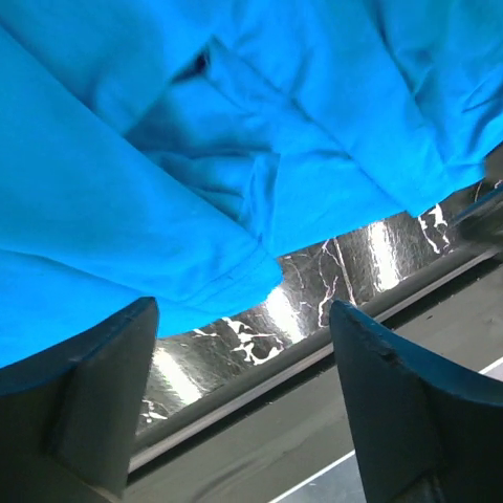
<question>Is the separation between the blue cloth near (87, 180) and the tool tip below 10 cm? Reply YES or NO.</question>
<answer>YES</answer>
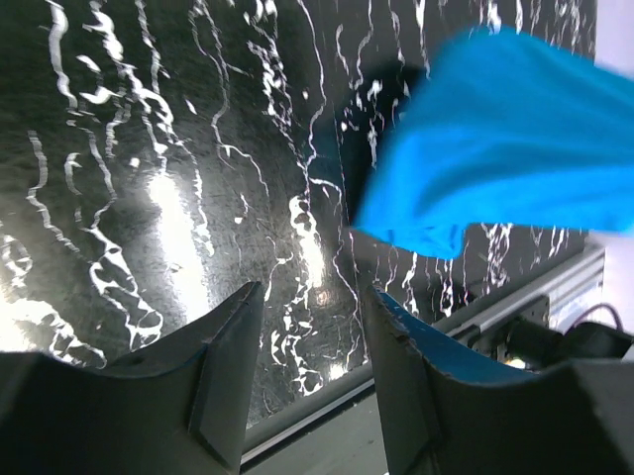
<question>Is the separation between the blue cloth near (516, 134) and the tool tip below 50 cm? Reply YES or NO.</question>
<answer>YES</answer>
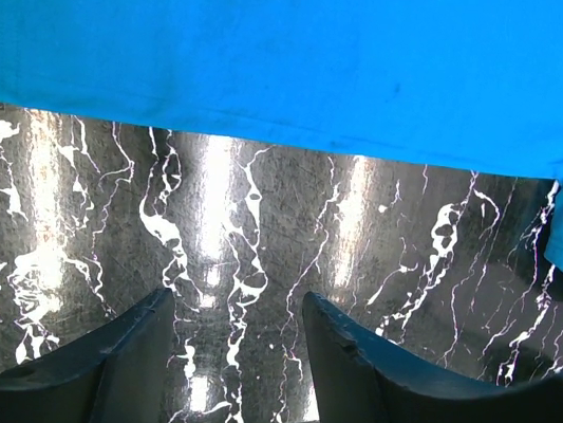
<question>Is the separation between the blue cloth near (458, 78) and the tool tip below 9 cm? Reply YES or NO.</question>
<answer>NO</answer>
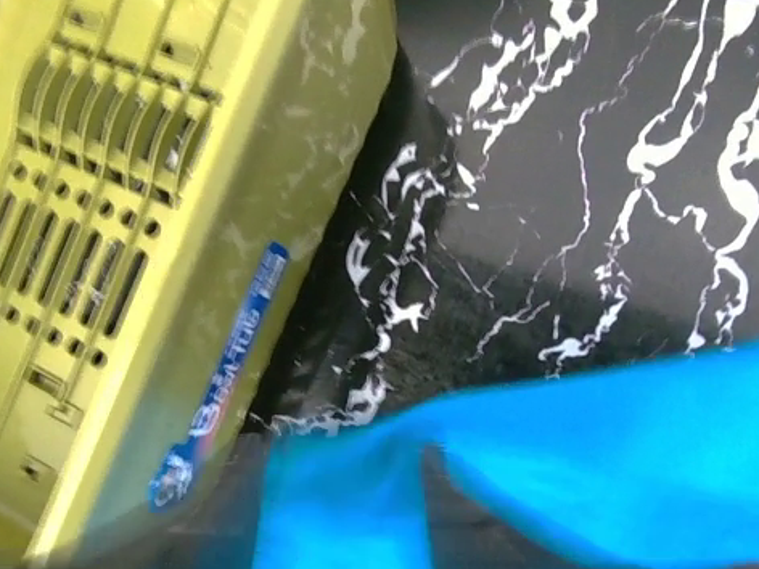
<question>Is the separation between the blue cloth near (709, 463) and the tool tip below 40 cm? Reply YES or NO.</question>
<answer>YES</answer>
